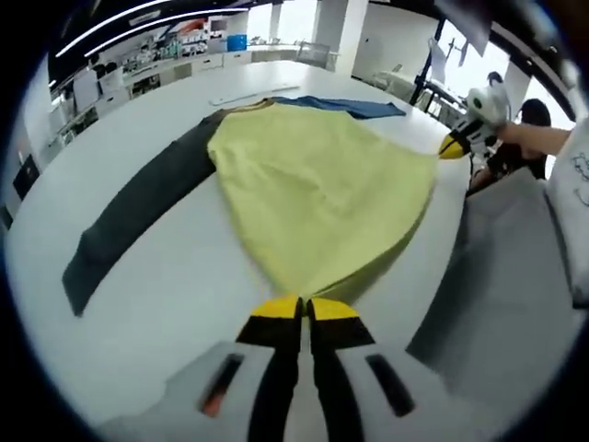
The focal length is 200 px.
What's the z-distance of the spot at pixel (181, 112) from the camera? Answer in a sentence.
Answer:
The camera is separated from the spot at pixel (181, 112) by 14.7 inches.
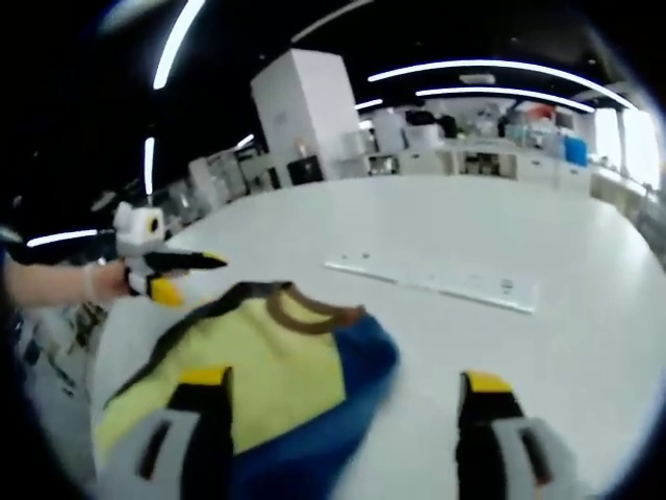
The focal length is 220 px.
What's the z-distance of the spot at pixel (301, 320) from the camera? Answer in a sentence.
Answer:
The camera is separated from the spot at pixel (301, 320) by 9.2 inches.
